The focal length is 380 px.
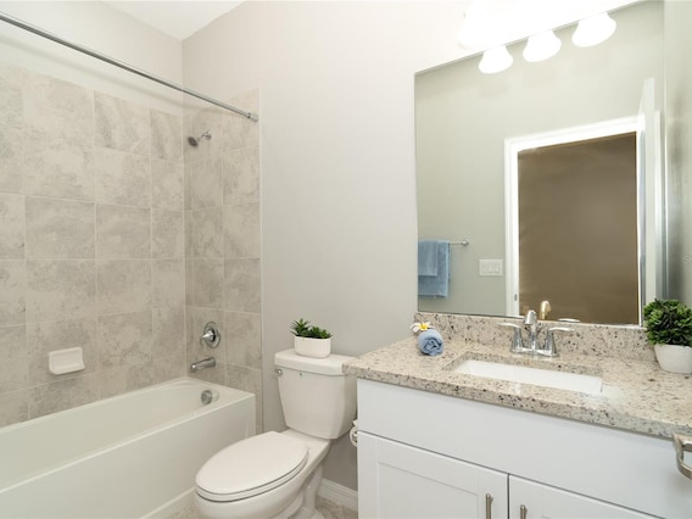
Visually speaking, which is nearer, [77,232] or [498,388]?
[498,388]

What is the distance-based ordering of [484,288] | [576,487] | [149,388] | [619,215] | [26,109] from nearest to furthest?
[576,487]
[619,215]
[484,288]
[26,109]
[149,388]

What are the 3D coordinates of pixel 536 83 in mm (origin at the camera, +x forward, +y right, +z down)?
(1374, 680, -629)

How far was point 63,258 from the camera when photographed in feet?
6.29

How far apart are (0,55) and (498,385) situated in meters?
2.48

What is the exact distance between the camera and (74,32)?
1981 mm

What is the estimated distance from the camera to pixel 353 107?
1760 mm

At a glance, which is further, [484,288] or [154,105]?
[154,105]

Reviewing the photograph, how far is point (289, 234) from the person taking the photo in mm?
1975

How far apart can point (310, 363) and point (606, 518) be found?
1100 mm

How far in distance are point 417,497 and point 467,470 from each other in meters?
0.19

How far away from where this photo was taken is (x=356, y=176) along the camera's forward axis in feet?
5.75

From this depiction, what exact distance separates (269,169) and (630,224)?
159 cm

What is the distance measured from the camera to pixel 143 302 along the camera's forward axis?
225 centimetres

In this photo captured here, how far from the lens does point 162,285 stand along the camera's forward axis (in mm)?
2347

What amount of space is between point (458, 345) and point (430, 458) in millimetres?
476

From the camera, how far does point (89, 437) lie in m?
1.93

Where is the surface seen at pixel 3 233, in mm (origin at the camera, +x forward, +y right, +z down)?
(1713, -1579, -121)

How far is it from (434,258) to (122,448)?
4.95 feet

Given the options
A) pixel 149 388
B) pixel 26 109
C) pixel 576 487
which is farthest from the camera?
pixel 149 388

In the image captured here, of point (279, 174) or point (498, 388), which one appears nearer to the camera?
point (498, 388)

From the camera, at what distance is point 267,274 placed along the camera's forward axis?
2.07 meters

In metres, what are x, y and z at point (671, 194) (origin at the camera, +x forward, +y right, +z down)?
(1.19, 1.00, -0.20)
